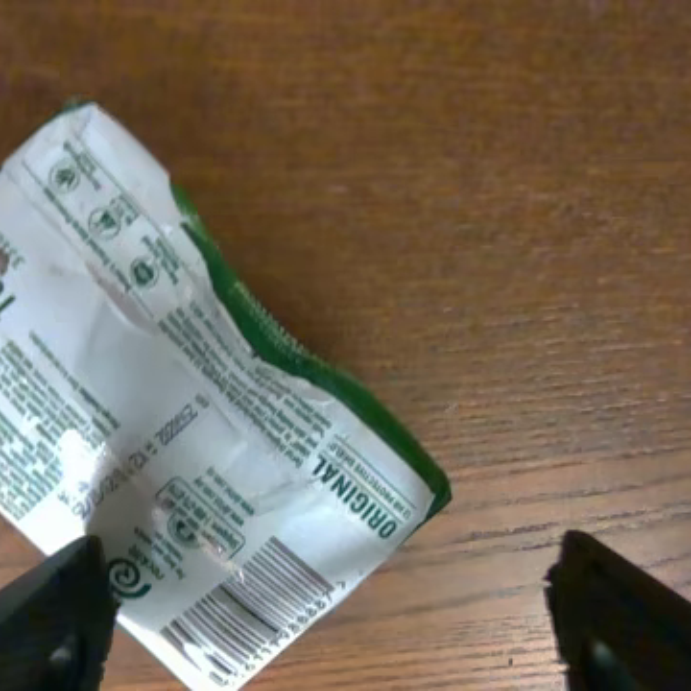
For this frame, decide whether the end effector is aligned with the green-white packet at pixel (60, 338) to within 0.024 m. Answer yes or no.
no

What's the along-axis gap between the gripper tips and the green-white packet at pixel (60, 338) in meters?
0.01

